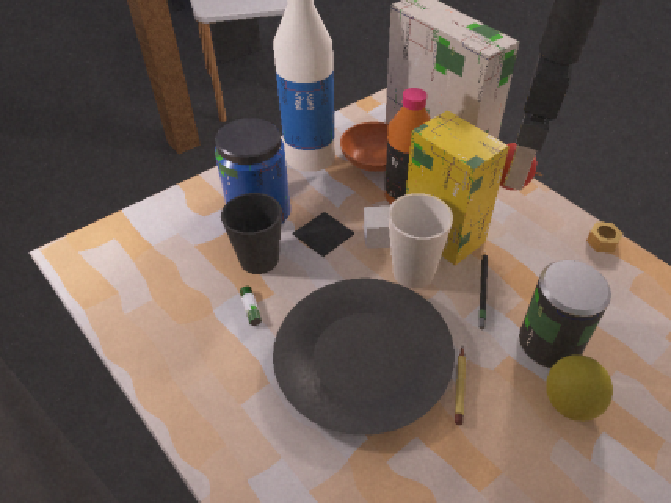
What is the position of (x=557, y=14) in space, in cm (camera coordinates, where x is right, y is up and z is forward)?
(22.2, 23.7, 55.6)

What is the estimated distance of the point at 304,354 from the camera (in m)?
0.652

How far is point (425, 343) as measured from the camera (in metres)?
0.654

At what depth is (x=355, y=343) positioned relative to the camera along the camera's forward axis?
0.664 metres

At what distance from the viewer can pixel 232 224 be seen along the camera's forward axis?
723 mm

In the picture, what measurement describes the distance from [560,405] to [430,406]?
131mm

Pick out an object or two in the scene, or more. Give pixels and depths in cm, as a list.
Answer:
- nut (609,240): 73.8 cm
- bowl (366,146): 90.2 cm
- ball (579,387): 55.4 cm
- box (458,177): 64.7 cm

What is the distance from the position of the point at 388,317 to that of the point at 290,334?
114 mm

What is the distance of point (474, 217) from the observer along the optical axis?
69.4cm

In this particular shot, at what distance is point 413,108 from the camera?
0.707 meters

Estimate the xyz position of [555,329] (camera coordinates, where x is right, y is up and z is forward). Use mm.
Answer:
(228, -82, 585)

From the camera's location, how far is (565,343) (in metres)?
0.595

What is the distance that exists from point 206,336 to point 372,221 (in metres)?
0.242

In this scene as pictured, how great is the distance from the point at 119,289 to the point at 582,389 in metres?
0.536

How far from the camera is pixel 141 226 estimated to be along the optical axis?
2.627 feet
